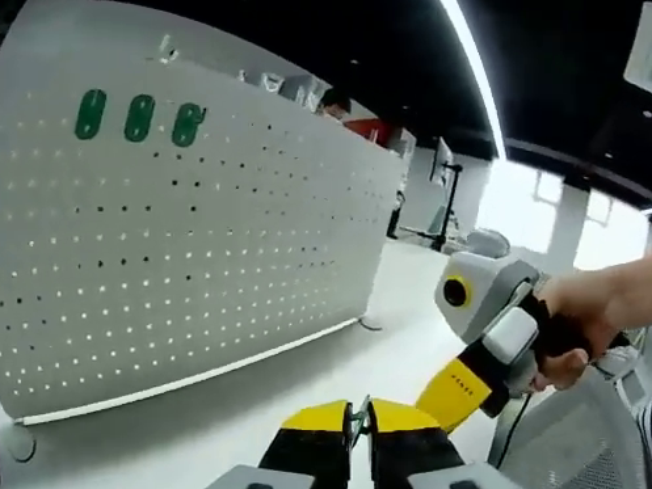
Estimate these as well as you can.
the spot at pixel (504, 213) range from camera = 426.4 cm
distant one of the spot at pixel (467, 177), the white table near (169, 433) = the spot at pixel (467, 177)
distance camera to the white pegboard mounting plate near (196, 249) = 28.6 cm
